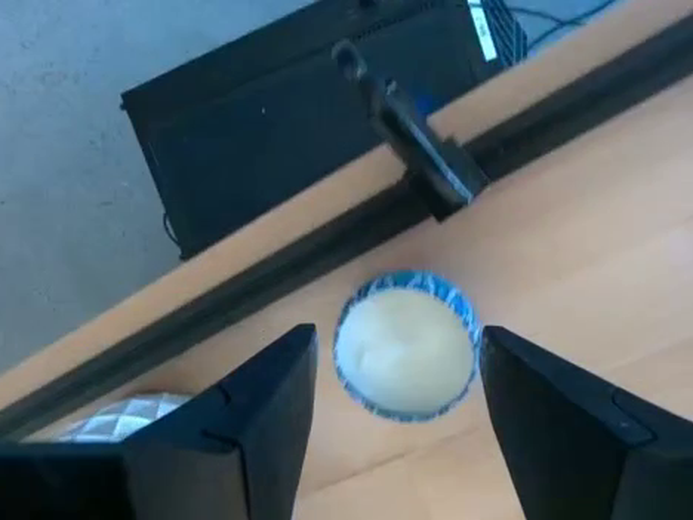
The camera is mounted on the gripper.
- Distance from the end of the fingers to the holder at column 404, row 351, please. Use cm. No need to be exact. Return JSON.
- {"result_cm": 9}
